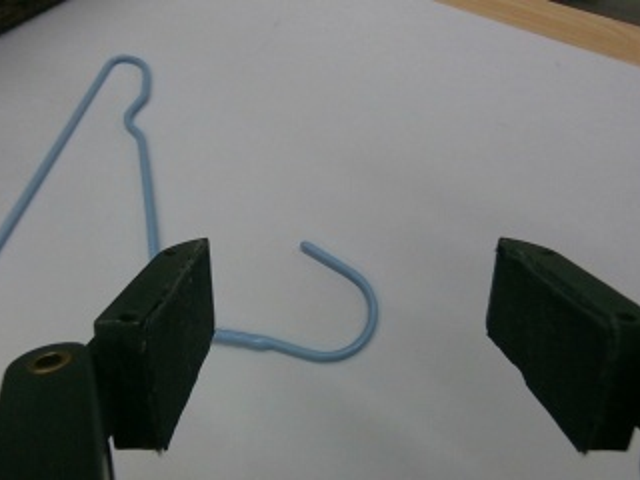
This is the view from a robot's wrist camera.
**Question:** Determine whether the hook at pixel (371, 311) is located at a distance greater than 110 mm from the camera.
**Answer:** yes

**Question:** Which is further off, the point at (335, 49) or the point at (267, 175)?
**Answer:** the point at (335, 49)

**Question:** I want to know how far the point at (195, 39) is from the point at (267, 175). Measure in mm. No need to be exact.
**Answer:** around 150 mm

**Question:** What distance is the point at (195, 39) from the camera at (mm)? No need to be exact.
**Answer:** around 323 mm

**Question:** Is the point at (193, 79) in excess of 200 mm from the lens?
**Answer:** yes

**Question:** how far is the point at (585, 109) from the hook at pixel (371, 311) in real life
Measure in mm. No need to be exact.
**Answer:** around 202 mm

**Question:** Compute the depth of the point at (585, 109) in camera coordinates. Measure in mm. No need to be exact.
**Answer:** around 278 mm

**Question:** Looking at this photo, what's the depth of the point at (457, 67) (mm)? No need to be exact.
**Answer:** around 302 mm

